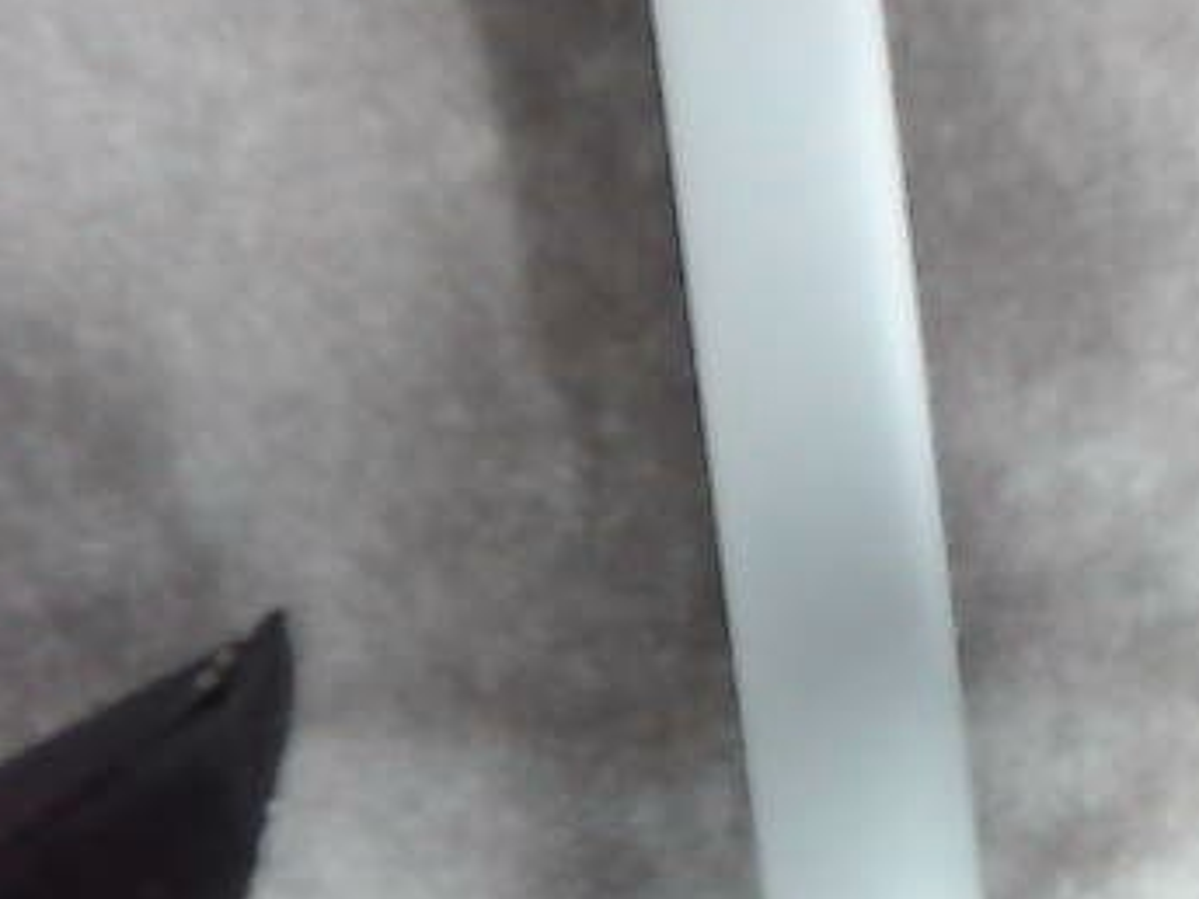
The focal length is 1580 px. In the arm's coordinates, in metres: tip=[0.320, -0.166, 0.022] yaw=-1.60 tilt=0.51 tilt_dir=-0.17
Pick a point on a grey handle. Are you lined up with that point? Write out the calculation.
Grey handle: pixel (789, 385)
Where the gripper would land: (830, 670)
Offset right in the picture ≈ -0.004 m
Offset up in the picture ≈ 0.023 m
Picture right, in the arm's axes = (cos(yaw), sin(yaw)) = (cos(-1.60), sin(-1.60)) = (-0.029, -1.000)
Picture up, in the arm's axes = (-sin(yaw), cos(yaw)) = (1.000, -0.029)
Move = offset right * picture right + offset up * picture up = -0.004 * (-0.029, -1.000) + 0.023 * (1.000, -0.029) = (0.023, 0.003) m
New position = tip + move = (0.320, -0.166) + (0.023, 0.003) = (0.343, -0.163) m
Distance to move = sqrt(0.023^2 + 0.003^2) = 0.023 m
Lined up (within 0.02 m)? 0.023 >= 0.02, so no
